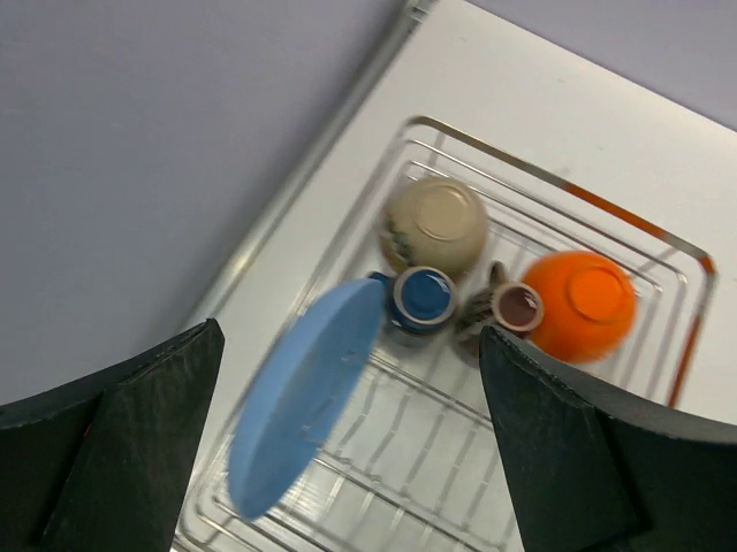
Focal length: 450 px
Estimate the camera's range to pixel x=133, y=331. [cm] Answer in a sentence.
=> Pixel x=133, y=331 sits about 41.1 cm away.
At what distance from the camera does pixel x=296, y=50 appear (cm)? Tell me briefly.
=> 41.7 cm or so.
At what distance from the camera does pixel x=166, y=320 appear (cm)? Answer in a sentence.
=> That's 45.9 cm.
